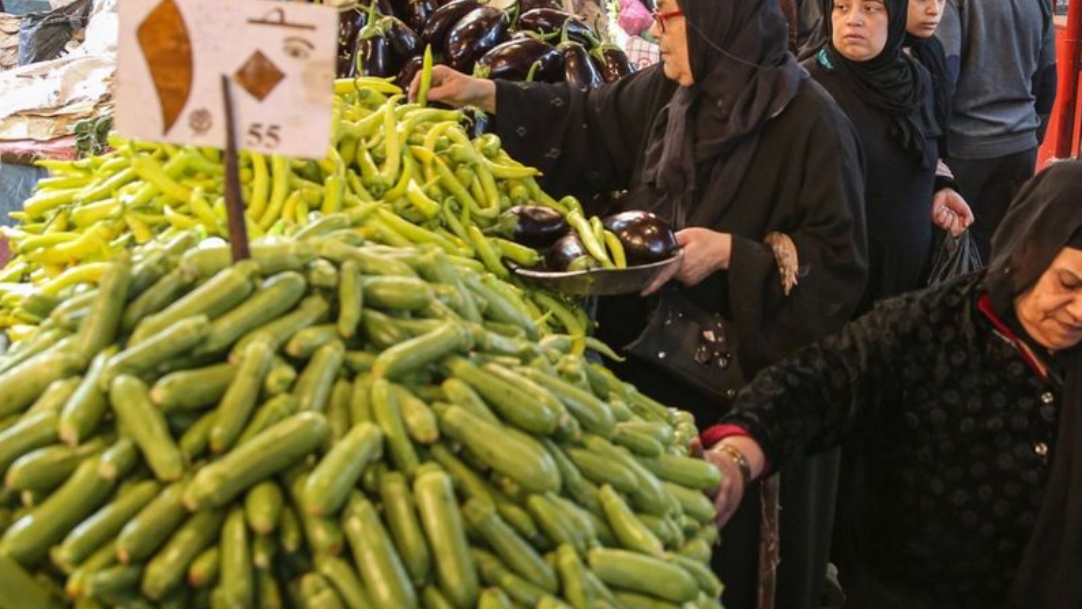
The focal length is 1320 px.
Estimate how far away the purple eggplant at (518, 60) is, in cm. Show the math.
Opposite edges: (475, 72), (551, 45)
Real size ≈ 24.5 cm
Size in pixels = sqrt((551 - 475)^2 + (72 - 45)^2) = 81 px
Distance from the camera = focal length * real size / size in pixels = 1320 * 24.5 / 81 = 399.3 cm
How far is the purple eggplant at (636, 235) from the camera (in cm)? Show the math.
Opposite edges: (607, 229), (672, 230)
Real size ≈ 14.4 cm
Size in pixels = sqrt((672 - 607)^2 + (230 - 229)^2) = 65 px
Distance from the camera = focal length * real size / size in pixels = 1320 * 14.4 / 65 = 292.4 cm
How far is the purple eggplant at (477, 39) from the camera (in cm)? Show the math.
Opposite edges: (447, 63), (500, 11)
Real size ≈ 23.0 cm
Size in pixels = sqrt((500 - 447)^2 + (63 - 11)^2) = 74 px
Distance from the camera = focal length * real size / size in pixels = 1320 * 23.0 / 74 = 410.3 cm
